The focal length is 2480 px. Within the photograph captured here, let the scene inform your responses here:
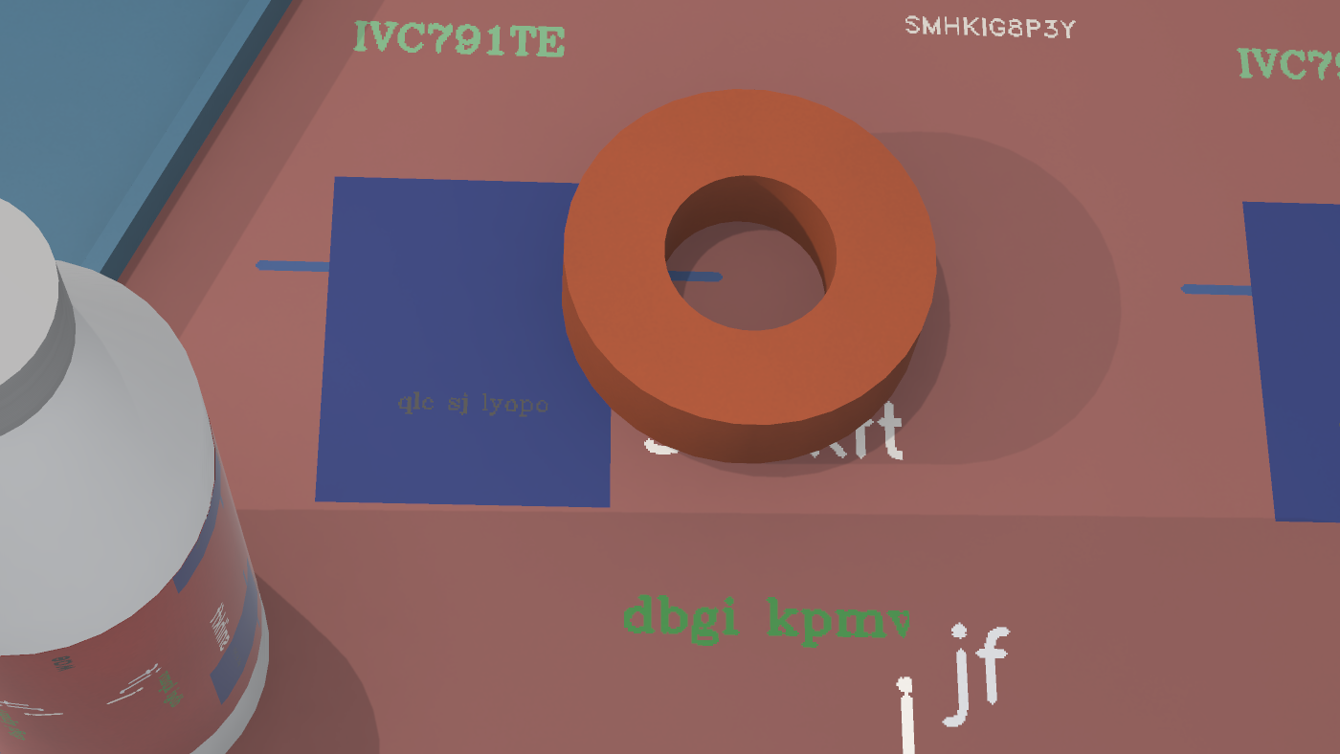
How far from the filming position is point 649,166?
18.26 inches

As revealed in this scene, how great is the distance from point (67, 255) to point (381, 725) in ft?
0.358

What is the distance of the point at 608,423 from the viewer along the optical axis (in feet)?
1.519

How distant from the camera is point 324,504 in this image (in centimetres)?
45.3

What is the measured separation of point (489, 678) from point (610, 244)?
82 mm

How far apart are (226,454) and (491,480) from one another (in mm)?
49

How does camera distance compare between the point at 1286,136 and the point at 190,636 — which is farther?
the point at 1286,136

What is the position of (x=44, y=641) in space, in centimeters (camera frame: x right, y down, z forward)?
(-8.7, 3.7, 34.4)

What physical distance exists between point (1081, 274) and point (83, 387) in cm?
22.4

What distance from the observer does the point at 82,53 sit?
0.484 metres

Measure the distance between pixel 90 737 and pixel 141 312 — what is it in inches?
3.13

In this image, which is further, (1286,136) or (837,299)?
(1286,136)

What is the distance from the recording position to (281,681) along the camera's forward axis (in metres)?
0.440

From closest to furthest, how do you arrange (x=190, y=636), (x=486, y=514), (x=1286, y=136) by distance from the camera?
(x=190, y=636) < (x=486, y=514) < (x=1286, y=136)

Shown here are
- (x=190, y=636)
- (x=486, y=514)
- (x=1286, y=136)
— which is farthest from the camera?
(x=1286, y=136)

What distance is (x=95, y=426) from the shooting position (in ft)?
1.065

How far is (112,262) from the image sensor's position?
462 mm

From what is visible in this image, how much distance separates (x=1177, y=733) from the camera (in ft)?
1.462

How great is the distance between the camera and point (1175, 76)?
0.501m

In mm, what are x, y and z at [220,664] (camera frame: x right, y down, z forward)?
(-72, 46, 400)

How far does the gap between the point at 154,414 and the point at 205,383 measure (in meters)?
0.127

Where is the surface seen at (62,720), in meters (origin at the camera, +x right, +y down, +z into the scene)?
(-0.093, 0.053, 0.379)
